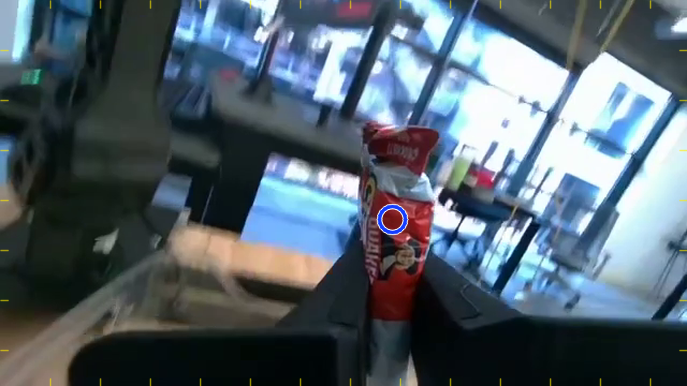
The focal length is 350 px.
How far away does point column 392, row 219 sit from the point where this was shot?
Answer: ~8.1 cm.
